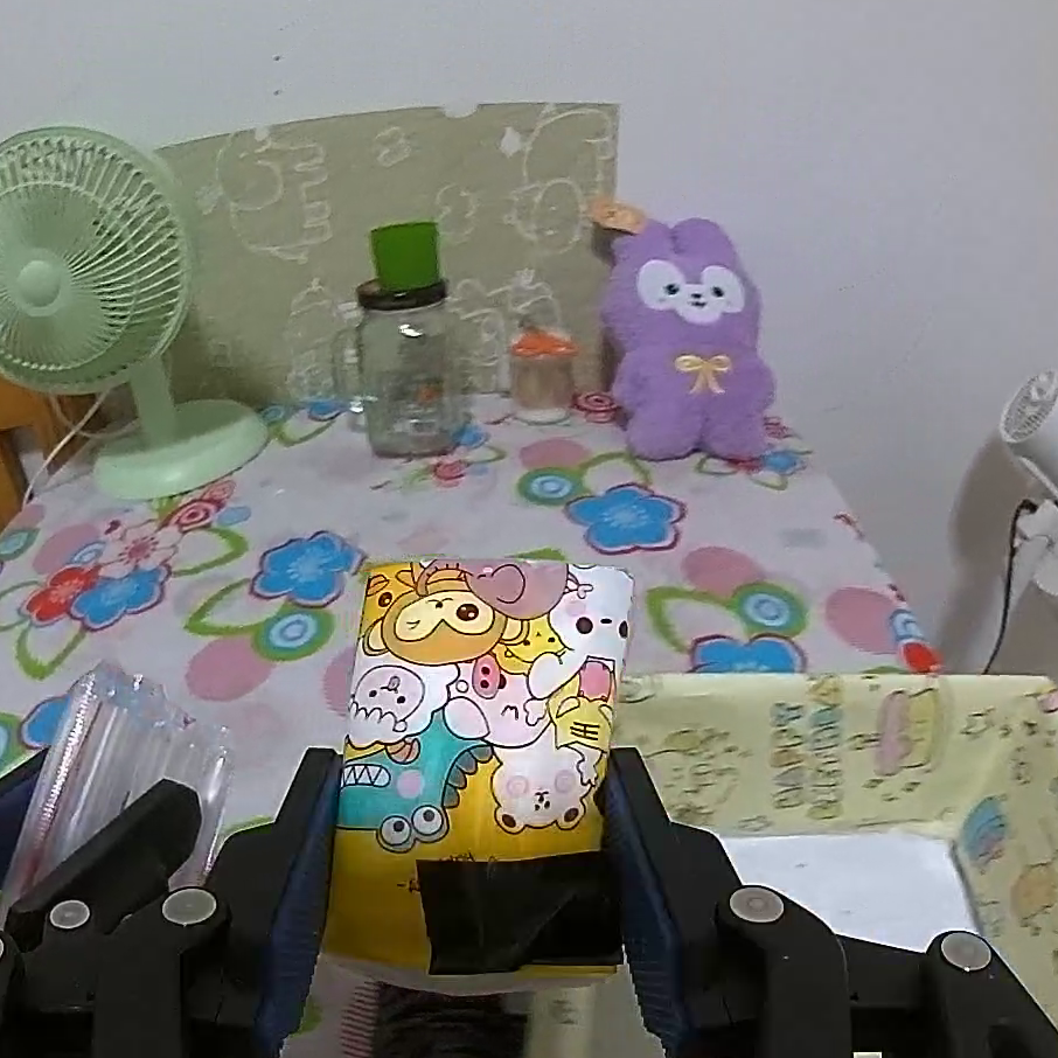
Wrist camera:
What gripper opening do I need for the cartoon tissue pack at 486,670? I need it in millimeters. I'd estimate 41mm.
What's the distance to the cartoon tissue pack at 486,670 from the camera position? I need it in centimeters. Approximately 12.0cm.
